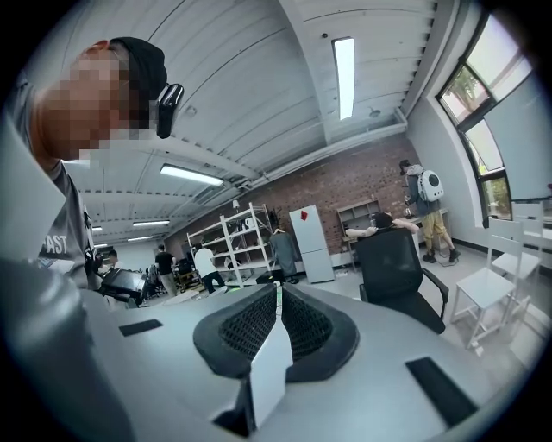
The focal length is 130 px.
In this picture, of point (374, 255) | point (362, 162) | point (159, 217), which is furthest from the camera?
point (159, 217)

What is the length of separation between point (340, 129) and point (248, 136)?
1847 millimetres

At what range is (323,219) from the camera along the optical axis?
2.79 m

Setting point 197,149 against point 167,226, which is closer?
point 197,149

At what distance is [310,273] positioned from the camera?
2374 millimetres

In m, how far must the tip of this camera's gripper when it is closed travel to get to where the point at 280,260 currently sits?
2.66

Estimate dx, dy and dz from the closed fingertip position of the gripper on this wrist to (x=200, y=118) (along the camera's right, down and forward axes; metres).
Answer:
(-0.985, -1.376, 1.166)

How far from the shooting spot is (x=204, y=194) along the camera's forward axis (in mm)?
3162

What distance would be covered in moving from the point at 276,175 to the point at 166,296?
17.663 feet

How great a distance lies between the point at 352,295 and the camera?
159.8 centimetres

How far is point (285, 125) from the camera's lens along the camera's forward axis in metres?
1.88

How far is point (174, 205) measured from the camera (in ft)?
11.11

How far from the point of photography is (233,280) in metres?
3.48

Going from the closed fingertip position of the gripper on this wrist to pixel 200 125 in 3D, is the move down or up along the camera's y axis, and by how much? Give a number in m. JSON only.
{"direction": "up", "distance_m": 1.353}

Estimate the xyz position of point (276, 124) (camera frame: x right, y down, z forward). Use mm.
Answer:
(-18, -1558, 1819)

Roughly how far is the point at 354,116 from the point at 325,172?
1291 mm

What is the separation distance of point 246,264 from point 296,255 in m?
1.38

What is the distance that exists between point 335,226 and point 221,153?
2.72 meters

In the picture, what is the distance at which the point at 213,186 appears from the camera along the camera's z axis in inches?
118.49

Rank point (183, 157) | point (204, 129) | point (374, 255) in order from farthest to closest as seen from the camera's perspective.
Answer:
point (183, 157)
point (204, 129)
point (374, 255)

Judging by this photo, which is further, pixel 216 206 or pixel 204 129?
pixel 216 206

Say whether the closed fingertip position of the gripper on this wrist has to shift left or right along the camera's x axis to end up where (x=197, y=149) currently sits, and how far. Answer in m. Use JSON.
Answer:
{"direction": "left", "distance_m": 1.256}

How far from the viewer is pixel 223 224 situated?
3.14 meters

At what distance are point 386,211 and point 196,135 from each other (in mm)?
3643

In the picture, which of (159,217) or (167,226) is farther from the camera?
(167,226)

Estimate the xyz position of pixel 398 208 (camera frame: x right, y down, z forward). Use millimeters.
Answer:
(2482, -263, 2086)

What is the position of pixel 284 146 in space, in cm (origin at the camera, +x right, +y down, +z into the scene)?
(13.6, -154.5, 246.3)
